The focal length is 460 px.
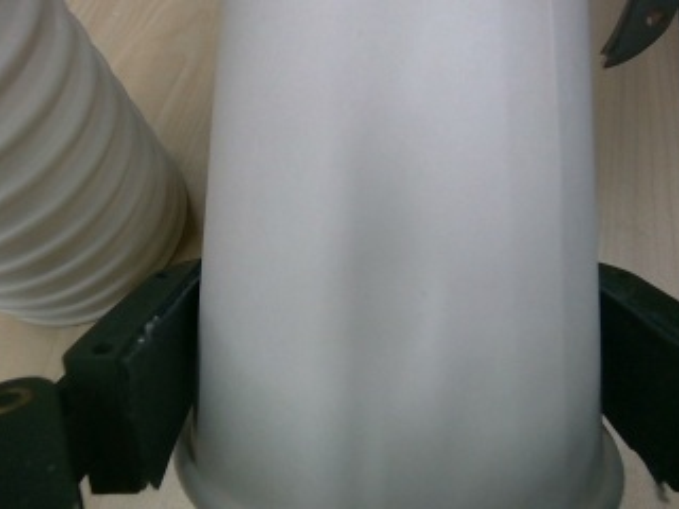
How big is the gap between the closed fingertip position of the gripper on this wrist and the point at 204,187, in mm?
111

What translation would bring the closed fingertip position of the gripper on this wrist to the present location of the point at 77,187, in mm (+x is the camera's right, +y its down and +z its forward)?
(-82, -25, 11)

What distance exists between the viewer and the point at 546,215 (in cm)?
6.1

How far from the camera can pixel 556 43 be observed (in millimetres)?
63

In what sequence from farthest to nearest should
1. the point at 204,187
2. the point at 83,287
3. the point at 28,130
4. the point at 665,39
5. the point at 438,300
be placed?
1. the point at 665,39
2. the point at 204,187
3. the point at 83,287
4. the point at 28,130
5. the point at 438,300

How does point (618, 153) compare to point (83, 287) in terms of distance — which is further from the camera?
point (618, 153)

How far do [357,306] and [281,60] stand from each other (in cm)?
3.5

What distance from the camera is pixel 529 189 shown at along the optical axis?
6.0 centimetres

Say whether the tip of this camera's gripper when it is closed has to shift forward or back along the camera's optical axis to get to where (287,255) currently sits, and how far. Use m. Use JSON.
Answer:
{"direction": "back", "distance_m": 0.053}

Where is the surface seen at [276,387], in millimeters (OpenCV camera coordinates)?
(-8, 18, 61)

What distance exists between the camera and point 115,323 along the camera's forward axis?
6.9cm

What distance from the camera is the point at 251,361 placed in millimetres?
63

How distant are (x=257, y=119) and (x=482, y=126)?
0.03m

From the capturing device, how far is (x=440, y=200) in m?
0.06

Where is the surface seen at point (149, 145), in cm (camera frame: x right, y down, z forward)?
(-6.6, -3.8, 15.9)

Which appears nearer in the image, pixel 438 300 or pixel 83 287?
pixel 438 300

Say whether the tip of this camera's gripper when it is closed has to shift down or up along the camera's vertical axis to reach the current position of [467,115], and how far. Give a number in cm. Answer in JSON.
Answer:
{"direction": "up", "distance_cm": 2.4}

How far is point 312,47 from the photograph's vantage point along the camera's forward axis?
60 millimetres

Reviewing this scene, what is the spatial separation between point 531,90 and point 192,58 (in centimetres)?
20.3

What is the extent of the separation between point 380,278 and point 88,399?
0.04m

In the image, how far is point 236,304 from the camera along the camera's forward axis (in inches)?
2.53

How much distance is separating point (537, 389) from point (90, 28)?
0.876 feet

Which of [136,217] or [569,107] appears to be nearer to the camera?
[569,107]

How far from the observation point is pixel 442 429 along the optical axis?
0.06 meters

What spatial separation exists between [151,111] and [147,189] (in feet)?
0.24

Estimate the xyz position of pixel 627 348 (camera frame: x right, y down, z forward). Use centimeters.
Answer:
(4.2, 1.4, 6.7)

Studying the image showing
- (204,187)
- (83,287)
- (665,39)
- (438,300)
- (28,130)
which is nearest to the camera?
(438,300)
